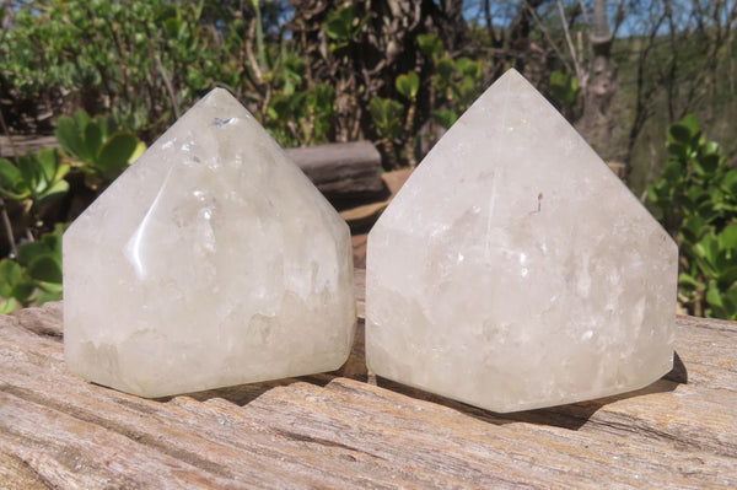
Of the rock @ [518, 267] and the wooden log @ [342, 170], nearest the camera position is the rock.
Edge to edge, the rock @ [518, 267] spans 11 cm.
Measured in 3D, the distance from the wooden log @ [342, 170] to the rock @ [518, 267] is 33 cm.
